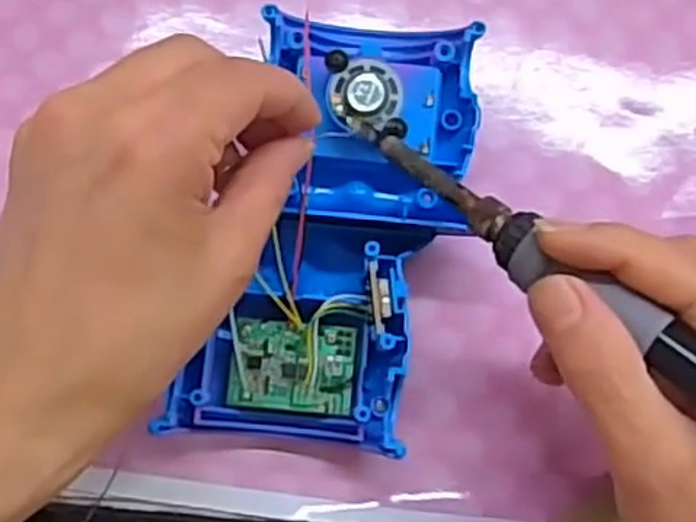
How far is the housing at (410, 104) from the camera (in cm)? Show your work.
Opposite edges: (372, 29), (373, 226)
Real size ≈ 7.3 cm
Apparent size = √((373 - 372)² + (226 - 29)²) = 197 px
Focal length ≈ 880 px
Distance = focal length × real size / apparent size = 880 × 7.3 / 197 = 32.6 cm
